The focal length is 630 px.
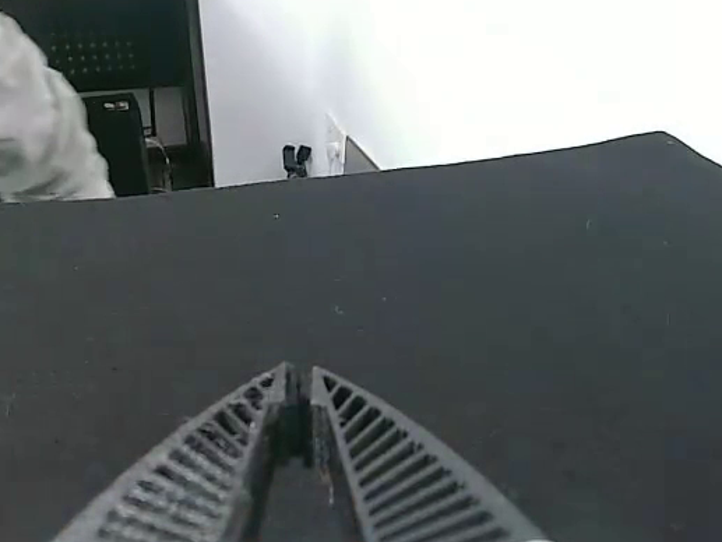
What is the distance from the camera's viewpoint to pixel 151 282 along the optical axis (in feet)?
1.072

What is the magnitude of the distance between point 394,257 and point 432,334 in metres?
0.061

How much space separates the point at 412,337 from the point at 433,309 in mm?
23

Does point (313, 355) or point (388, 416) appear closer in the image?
point (388, 416)

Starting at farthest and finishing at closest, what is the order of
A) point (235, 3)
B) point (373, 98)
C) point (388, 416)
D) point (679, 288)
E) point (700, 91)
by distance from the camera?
point (235, 3) → point (373, 98) → point (700, 91) → point (679, 288) → point (388, 416)

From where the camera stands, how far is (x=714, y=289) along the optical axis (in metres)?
0.332

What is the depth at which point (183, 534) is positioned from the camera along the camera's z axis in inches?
3.28

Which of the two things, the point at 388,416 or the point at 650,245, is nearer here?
the point at 388,416

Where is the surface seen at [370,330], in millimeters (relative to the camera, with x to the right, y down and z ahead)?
(5, 28, 304)

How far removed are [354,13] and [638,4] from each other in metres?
0.420

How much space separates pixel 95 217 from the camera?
37.1 cm

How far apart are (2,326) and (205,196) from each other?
0.457ft

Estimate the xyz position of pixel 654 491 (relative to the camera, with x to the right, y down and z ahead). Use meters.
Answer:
(0.109, 0.082, 0.241)

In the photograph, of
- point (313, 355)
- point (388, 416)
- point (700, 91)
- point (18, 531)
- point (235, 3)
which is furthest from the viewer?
point (235, 3)

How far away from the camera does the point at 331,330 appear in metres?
0.303

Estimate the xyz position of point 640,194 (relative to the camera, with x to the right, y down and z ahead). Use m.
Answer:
(0.173, -0.047, 0.401)

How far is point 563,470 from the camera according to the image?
9.73 inches

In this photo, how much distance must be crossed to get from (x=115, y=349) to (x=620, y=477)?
22.0cm

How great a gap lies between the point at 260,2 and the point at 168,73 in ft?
0.695

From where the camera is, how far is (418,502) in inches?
3.60

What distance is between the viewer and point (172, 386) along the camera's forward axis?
0.274 meters

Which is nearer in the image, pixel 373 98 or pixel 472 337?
pixel 472 337

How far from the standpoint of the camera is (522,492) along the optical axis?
0.239 m
